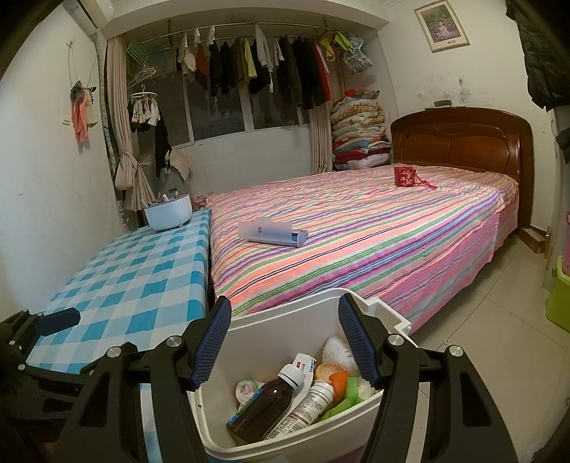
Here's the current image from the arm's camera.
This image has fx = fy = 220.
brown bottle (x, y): (265, 406)
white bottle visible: true
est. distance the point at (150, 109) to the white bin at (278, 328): 212 centimeters
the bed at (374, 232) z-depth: 46 centimeters
